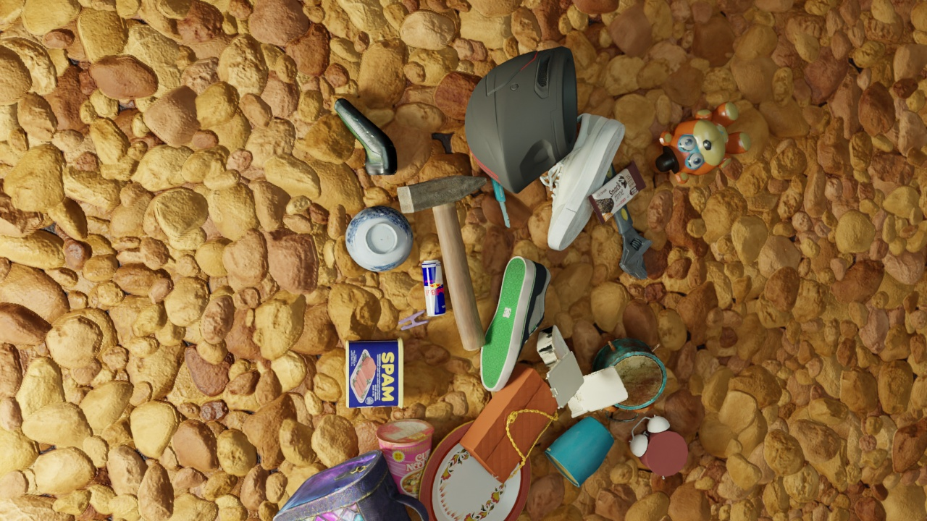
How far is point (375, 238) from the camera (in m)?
1.08
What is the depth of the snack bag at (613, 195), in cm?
116.6
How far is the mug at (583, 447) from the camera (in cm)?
118.2
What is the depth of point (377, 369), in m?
1.08
